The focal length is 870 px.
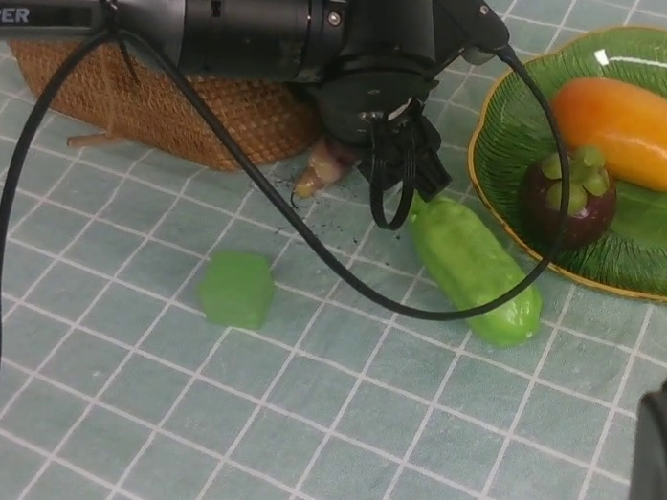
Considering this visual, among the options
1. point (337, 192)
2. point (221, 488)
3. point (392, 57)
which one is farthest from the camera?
point (337, 192)

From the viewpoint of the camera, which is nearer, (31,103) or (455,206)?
(455,206)

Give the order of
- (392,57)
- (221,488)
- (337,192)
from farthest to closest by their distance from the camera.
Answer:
1. (337,192)
2. (221,488)
3. (392,57)

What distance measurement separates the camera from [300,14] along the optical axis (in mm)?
382

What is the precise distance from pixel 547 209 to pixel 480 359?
10.2 cm

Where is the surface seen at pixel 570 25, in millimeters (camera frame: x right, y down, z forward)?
(197, -187, 710)

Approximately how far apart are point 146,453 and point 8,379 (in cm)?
11.5

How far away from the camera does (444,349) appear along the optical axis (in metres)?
0.532

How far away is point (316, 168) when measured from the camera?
0.616 m

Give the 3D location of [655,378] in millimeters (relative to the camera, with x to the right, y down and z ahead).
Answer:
(188, 75, 499)

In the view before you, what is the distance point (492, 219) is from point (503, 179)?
0.102ft

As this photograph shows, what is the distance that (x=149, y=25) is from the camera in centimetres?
37.2

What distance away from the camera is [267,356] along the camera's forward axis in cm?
54.9

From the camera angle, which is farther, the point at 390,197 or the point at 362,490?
the point at 390,197

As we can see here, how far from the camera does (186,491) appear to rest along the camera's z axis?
0.502 m

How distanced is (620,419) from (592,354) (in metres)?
0.044

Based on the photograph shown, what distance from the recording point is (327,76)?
41.0 centimetres

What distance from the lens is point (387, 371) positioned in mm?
530

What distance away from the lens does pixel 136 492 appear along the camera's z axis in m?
0.507

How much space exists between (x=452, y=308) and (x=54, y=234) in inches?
11.61

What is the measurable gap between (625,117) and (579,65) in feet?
0.320

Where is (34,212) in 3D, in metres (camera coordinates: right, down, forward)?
(-0.219, -0.028, 0.658)
